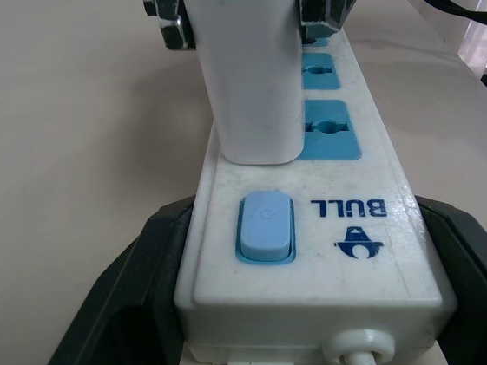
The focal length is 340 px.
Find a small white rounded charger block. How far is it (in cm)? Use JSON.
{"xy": [242, 13], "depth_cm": 6.3}
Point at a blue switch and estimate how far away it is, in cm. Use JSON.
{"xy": [265, 231], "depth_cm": 7.5}
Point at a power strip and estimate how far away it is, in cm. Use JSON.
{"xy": [364, 286], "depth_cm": 6.9}
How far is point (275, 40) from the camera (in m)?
0.067
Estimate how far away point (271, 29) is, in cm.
6.5
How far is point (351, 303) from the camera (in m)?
0.067
